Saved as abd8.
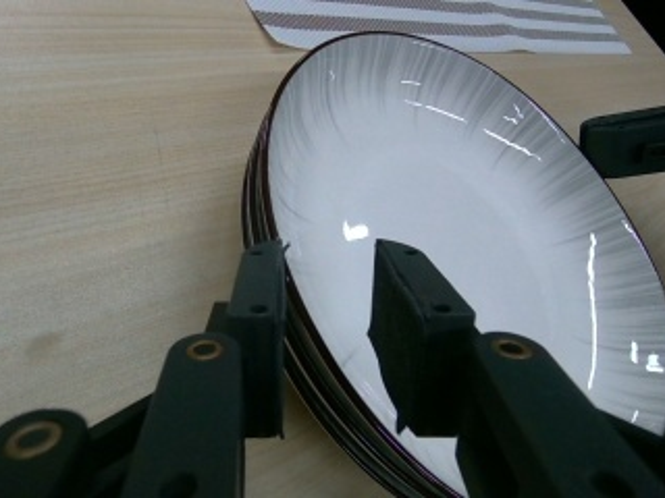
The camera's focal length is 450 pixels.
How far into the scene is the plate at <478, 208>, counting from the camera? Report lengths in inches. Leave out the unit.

8.5

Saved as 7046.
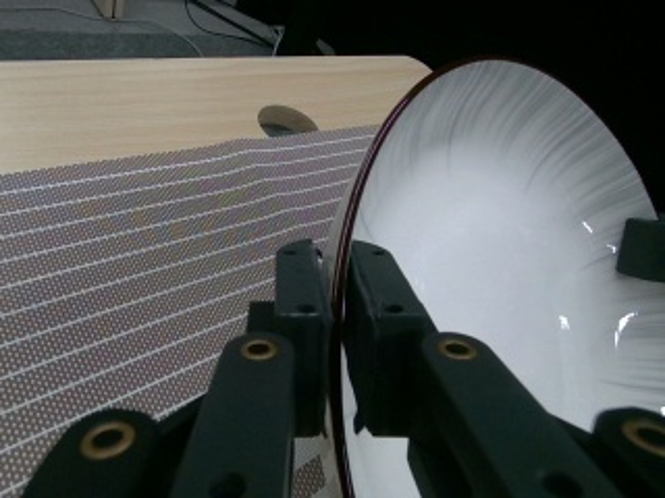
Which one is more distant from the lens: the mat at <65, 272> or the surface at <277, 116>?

surface at <277, 116>

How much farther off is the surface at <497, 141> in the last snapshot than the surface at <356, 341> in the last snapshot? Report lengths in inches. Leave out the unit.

3.3

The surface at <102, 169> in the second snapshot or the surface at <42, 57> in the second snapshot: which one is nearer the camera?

surface at <102, 169> in the second snapshot

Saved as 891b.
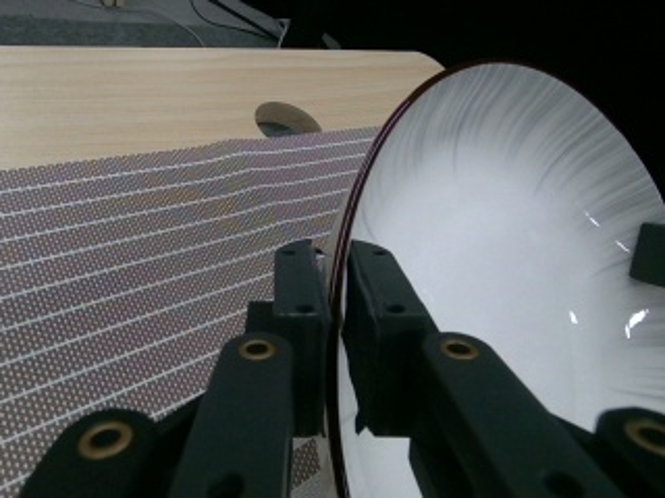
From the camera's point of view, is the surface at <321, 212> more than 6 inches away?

Yes.

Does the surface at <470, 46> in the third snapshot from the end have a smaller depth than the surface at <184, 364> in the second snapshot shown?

No.

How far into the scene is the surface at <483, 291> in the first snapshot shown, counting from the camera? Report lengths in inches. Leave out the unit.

7.9

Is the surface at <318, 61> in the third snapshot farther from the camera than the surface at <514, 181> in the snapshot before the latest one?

Yes.

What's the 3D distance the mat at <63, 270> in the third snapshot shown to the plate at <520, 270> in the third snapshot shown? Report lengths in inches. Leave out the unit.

7.2

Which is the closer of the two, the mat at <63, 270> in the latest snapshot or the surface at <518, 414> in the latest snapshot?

surface at <518, 414> in the latest snapshot

